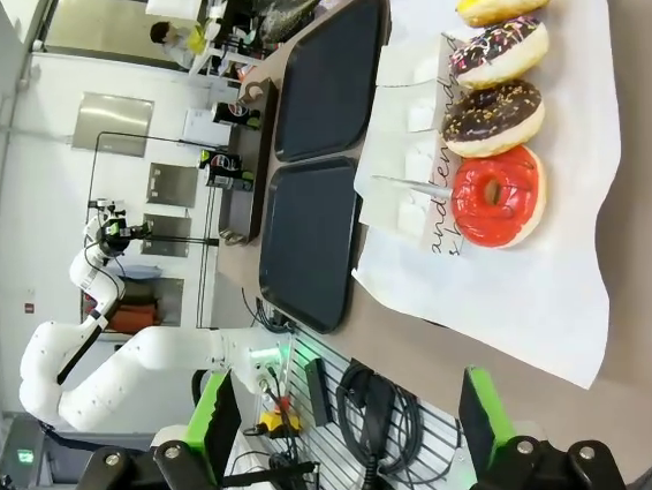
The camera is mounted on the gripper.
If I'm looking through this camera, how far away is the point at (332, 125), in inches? Roughly 26.1in.
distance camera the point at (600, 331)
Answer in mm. It's 228mm away.
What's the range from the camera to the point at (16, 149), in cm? The depth is 297.8cm.
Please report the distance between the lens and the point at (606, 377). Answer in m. It's roughly 0.258m from the lens.
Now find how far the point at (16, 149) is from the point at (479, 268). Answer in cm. 404.1cm or so.
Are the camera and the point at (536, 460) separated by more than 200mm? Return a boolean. False
